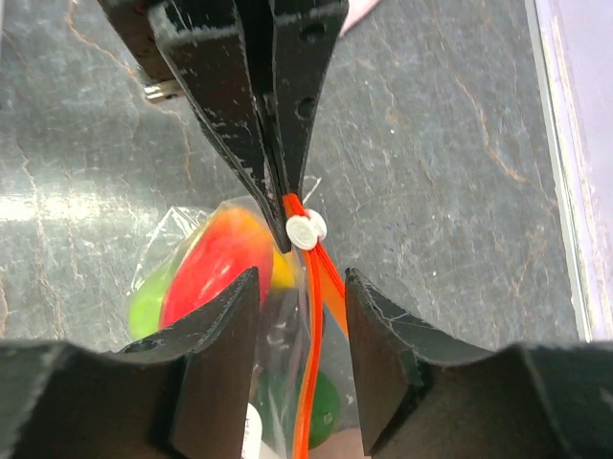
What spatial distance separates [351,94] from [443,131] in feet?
0.456

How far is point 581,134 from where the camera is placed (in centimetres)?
55.7

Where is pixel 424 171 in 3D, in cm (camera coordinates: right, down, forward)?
(15.5, -7.8, 48.9)

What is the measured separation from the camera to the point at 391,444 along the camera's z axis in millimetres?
79

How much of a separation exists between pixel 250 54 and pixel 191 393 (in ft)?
0.330

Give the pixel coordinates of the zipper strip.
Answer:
(311, 382)

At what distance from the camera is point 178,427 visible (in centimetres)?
6.2

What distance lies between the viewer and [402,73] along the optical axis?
505mm

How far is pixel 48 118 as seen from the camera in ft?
1.228

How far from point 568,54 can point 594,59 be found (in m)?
0.047

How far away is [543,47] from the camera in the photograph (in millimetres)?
589

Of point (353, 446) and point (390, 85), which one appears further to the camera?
point (390, 85)

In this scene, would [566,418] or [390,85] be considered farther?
[390,85]

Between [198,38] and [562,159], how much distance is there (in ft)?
2.058

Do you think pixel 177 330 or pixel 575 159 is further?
pixel 575 159

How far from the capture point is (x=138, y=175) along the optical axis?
390mm

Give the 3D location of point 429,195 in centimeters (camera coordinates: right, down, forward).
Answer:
(16.0, -4.6, 48.5)

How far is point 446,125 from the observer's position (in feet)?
1.676
